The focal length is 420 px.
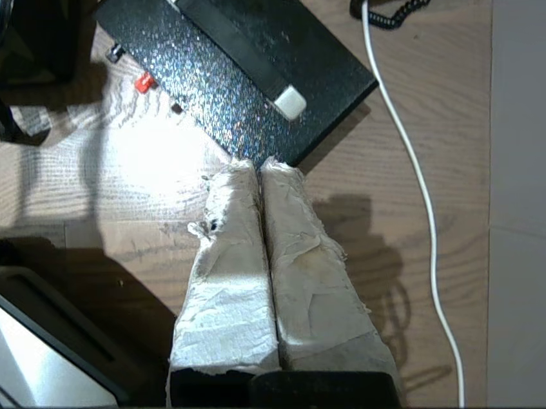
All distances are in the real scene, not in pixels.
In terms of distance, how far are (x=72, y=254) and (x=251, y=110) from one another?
1.183 ft

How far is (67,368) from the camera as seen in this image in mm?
346

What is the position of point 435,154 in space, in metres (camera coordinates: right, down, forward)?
(0.229, -0.072, 0.620)

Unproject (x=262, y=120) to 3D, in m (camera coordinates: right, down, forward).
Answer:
(-0.012, -0.089, 0.440)

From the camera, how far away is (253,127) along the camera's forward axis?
1.445ft

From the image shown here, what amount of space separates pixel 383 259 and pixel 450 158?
6.80 inches

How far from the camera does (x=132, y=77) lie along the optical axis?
570mm

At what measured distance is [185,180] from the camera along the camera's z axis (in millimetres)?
595

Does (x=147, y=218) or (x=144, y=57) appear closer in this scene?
(x=144, y=57)

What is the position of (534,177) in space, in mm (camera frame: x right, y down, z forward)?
(310, -33, 534)

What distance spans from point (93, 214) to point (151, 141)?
13.9cm

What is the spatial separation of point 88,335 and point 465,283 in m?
0.531

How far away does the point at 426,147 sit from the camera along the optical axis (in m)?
0.618

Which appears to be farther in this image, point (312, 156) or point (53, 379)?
point (312, 156)

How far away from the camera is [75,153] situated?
57.3cm

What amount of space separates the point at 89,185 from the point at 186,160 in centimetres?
14.7

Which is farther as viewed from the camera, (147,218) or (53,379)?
(147,218)

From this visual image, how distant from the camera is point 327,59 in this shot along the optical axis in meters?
0.436

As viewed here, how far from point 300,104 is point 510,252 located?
0.363 m

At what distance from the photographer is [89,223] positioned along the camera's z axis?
58.7cm

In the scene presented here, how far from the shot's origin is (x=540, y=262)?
0.531 meters
